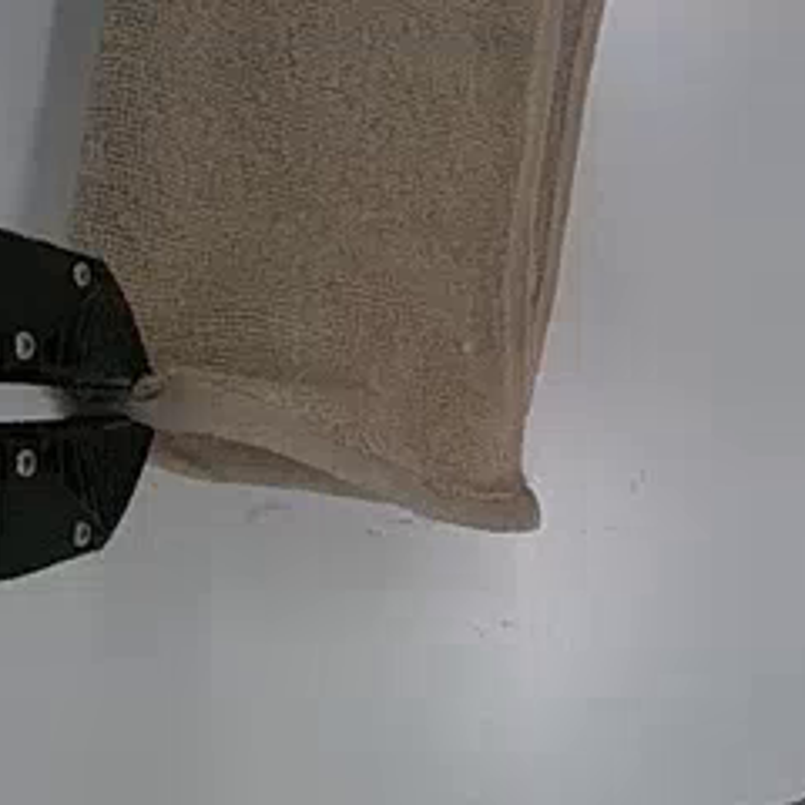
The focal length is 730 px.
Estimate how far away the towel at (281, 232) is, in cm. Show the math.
Actual span ≈ 16.4 cm
Edges: (74, 207), (560, 267)
Span in pixels = sqrt((560 - 74)^2 + (267 - 207)^2) = 490 px
Depth = focal length * actual span / span in pixels = 730 * 16.4 / 490 = 24.4 cm
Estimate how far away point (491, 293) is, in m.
0.26
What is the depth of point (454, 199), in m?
0.25
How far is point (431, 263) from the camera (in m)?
0.25
